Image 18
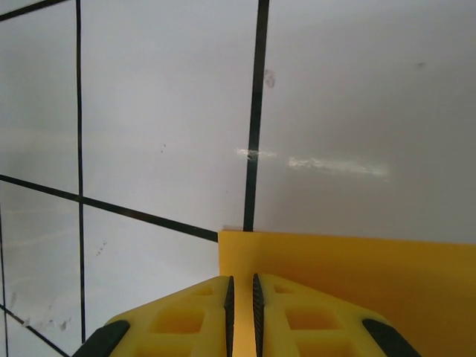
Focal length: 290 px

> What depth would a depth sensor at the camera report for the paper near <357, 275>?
about 3 in
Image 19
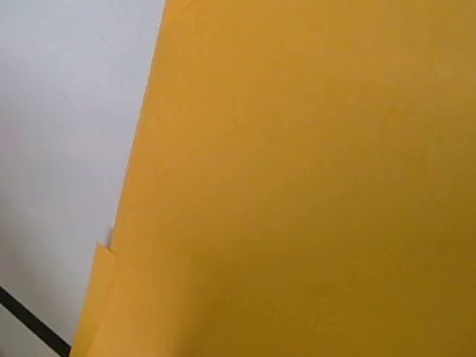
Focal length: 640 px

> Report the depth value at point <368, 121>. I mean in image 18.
about 3 in
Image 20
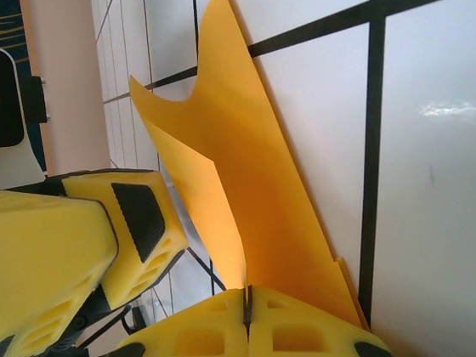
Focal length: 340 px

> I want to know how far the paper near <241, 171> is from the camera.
about 4 in
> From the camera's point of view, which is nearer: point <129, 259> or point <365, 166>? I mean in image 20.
point <365, 166>
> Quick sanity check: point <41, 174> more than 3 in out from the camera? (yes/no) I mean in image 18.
yes
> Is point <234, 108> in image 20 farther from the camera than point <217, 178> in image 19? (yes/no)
yes
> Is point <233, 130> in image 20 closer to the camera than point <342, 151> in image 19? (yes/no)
no
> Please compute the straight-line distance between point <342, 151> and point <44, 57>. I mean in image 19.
about 2 in
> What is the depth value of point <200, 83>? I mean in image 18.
about 4 in
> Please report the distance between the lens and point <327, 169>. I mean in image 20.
about 3 in
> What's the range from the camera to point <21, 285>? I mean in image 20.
about 3 in
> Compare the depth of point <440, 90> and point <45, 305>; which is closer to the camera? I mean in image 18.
point <440, 90>
